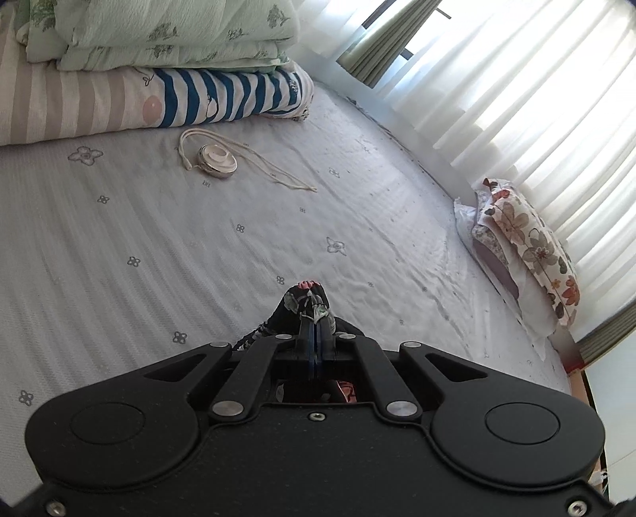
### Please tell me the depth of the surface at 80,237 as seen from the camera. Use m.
0.22

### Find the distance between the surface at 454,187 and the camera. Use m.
1.46

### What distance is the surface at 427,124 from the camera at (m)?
1.41

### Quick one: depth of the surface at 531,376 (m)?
0.78

